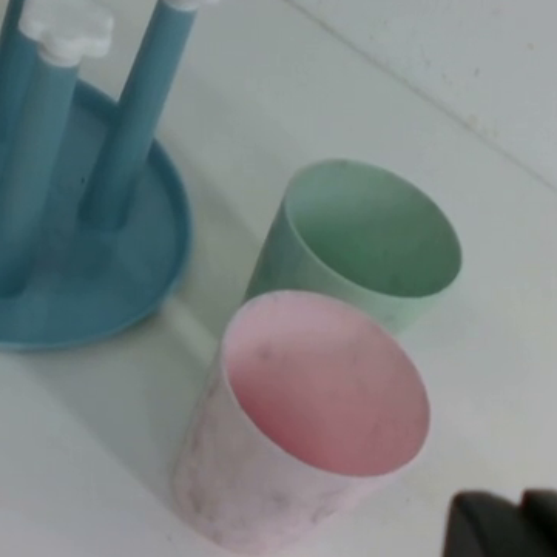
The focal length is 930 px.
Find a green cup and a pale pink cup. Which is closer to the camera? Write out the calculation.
Green cup: at (358, 238), depth: about 42.3 cm
Pale pink cup: at (315, 405), depth: about 37.2 cm
Compare the depths: 37.2 < 42.3
Answer: pale pink cup
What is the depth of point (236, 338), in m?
0.34
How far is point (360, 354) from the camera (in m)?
0.35
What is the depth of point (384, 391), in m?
0.34
